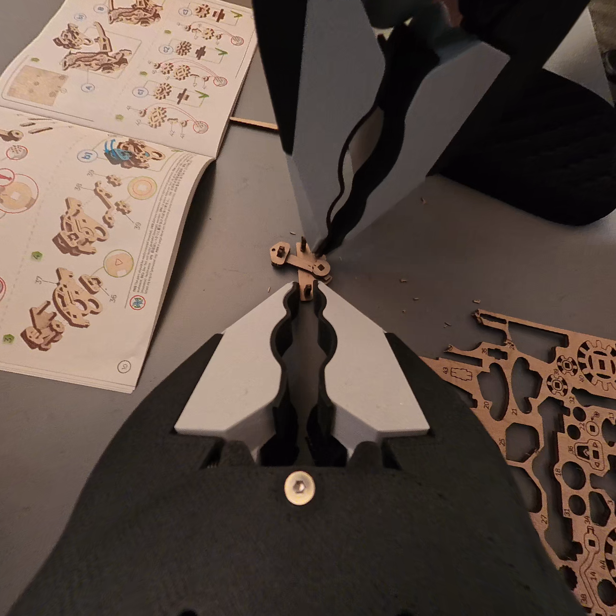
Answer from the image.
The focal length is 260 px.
Q: For this image, determine the depth of the surface at (331, 81). Use centimetres. Answer in JSON.
A: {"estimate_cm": 7.8}
Q: How far is the surface at (21, 74) from where the picture was taken? Use centimetres. Answer in JSON.
A: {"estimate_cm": 16.8}
Q: Which of these two is further from the camera: the surface at (294, 0), the surface at (213, 328)? Answer in JSON.
A: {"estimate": "surface at (213, 328)"}
Q: Depth order question: does the surface at (190, 513) come after the surface at (596, 539) going away from the camera? Answer in JSON.
A: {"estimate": false}
Q: Depth to the surface at (122, 282), please. Use centimetres. Answer in JSON.
A: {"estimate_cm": 13.7}
